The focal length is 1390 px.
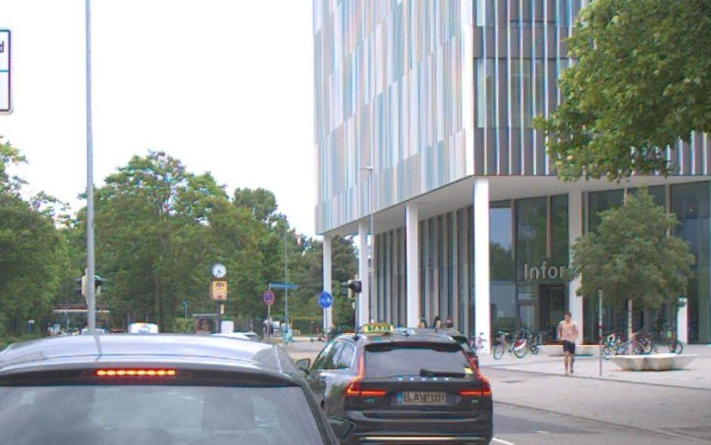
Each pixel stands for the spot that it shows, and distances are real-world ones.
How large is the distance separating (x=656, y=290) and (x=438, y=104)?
2380 cm

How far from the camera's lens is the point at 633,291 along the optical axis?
5160 centimetres

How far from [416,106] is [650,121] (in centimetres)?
5487

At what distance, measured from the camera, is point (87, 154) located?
41891 mm

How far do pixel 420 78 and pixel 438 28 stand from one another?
163 inches

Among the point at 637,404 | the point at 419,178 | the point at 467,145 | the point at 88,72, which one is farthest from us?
the point at 419,178

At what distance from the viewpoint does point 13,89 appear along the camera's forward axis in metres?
15.8

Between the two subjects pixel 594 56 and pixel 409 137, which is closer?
pixel 594 56

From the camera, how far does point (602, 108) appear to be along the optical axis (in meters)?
22.9

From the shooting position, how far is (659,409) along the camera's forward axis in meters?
26.6

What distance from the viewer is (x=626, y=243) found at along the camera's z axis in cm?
5192

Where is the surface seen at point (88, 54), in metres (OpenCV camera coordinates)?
(-8.11, -4.88, 42.12)

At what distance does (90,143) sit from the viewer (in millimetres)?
42041

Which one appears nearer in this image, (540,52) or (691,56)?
(691,56)

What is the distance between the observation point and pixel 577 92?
25504mm

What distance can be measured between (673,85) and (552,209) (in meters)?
58.2

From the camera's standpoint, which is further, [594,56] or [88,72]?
[88,72]

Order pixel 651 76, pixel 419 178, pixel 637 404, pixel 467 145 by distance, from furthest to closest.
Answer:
pixel 419 178, pixel 467 145, pixel 637 404, pixel 651 76

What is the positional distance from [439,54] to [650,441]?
54.0 meters

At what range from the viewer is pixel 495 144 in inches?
2664

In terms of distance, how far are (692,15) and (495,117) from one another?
151 feet

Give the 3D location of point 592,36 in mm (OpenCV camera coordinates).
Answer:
(3683, -2762, 22604)

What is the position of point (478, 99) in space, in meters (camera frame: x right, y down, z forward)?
(5.84, -5.60, 68.36)
